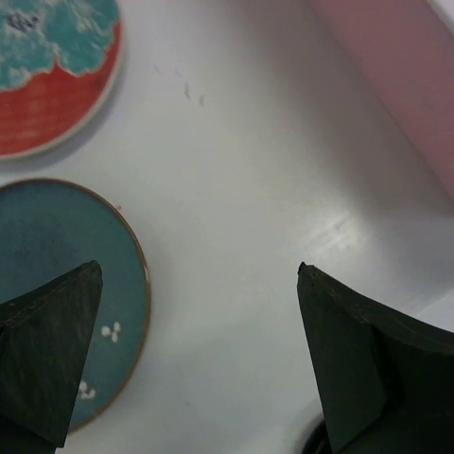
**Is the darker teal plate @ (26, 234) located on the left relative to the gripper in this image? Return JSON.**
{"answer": true}

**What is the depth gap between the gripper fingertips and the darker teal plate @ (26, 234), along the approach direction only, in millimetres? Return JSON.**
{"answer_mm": 128}

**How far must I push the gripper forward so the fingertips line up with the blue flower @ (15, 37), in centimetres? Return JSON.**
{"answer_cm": 30.6}

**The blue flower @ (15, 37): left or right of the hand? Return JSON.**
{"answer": "left"}

